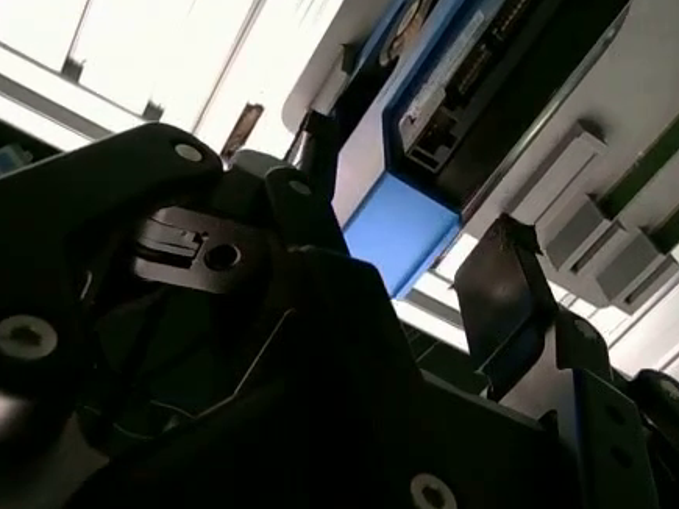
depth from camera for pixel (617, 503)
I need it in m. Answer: Roughly 0.075 m.
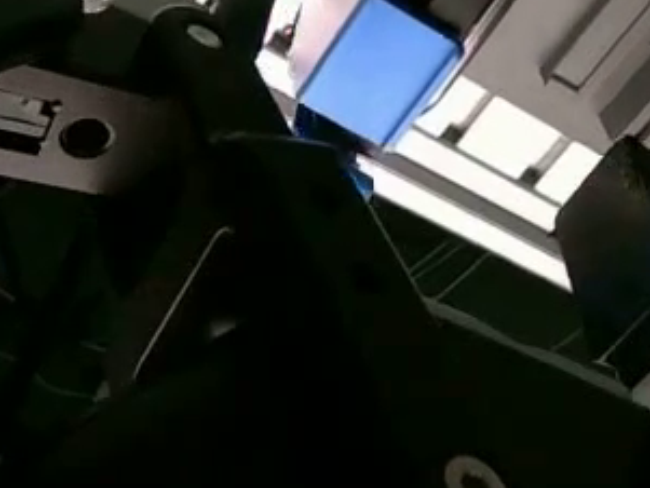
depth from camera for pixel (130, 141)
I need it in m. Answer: Roughly 0.101 m.
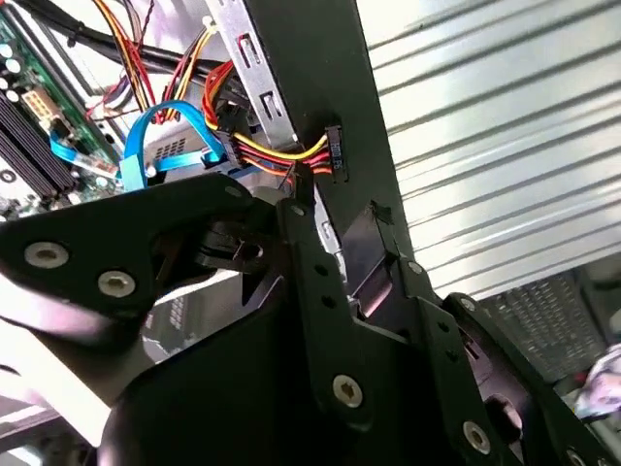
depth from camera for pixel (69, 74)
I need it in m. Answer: Roughly 0.275 m.
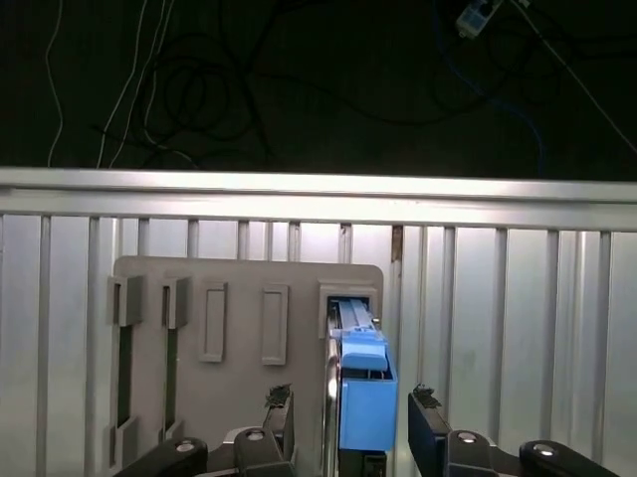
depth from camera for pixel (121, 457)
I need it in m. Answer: Roughly 0.282 m.
